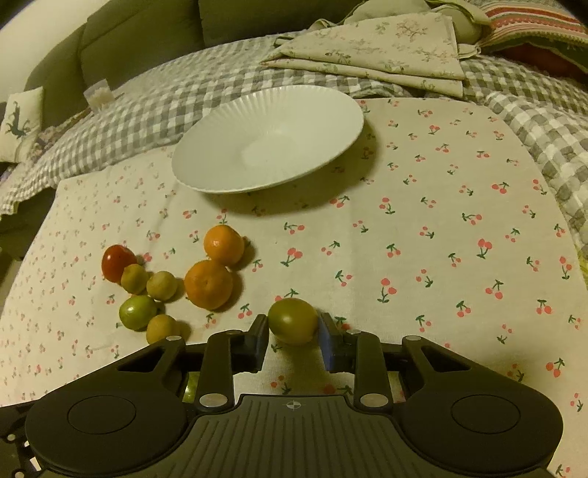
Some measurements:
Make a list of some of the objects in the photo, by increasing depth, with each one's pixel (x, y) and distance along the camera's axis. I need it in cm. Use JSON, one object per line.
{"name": "small green fruit", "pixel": [135, 313], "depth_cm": 19.2}
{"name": "small green fruit", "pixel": [162, 285], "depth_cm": 20.6}
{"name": "small green fruit", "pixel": [134, 278], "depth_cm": 21.6}
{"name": "red tomato", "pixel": [115, 258], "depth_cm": 22.1}
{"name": "folded floral cloth", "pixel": [417, 50], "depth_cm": 31.2}
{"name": "white plate", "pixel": [266, 138], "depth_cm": 31.4}

